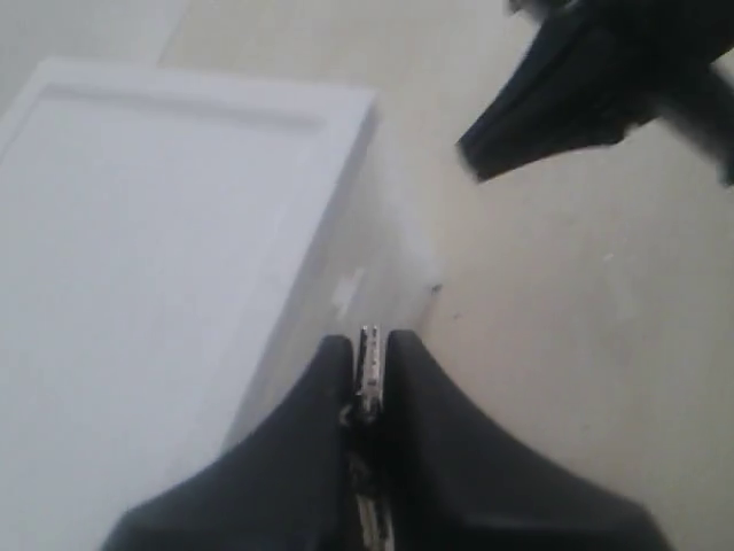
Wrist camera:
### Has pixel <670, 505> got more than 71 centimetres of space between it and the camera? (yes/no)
No

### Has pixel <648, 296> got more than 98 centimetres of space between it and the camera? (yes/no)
No

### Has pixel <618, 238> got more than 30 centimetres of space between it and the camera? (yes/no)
Yes

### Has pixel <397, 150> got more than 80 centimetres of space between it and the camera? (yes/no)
No

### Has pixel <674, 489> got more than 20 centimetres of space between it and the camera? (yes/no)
Yes

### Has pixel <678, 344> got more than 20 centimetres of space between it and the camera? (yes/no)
Yes

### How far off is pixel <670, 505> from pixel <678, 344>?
11 centimetres

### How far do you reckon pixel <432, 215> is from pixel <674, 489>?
28 centimetres

